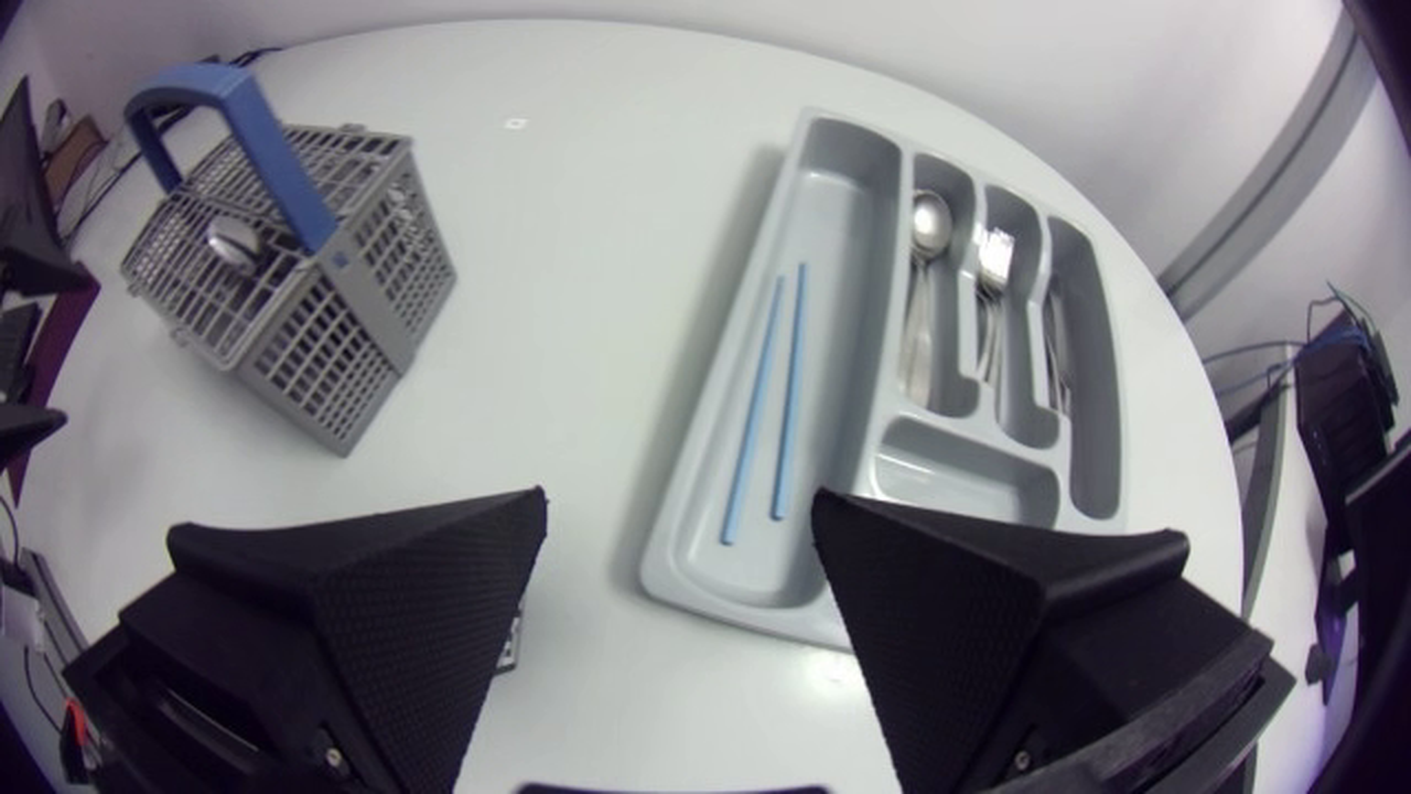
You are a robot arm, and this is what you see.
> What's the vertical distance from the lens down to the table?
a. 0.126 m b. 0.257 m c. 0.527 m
b. 0.257 m
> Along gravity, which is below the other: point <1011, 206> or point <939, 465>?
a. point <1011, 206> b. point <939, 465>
b. point <939, 465>
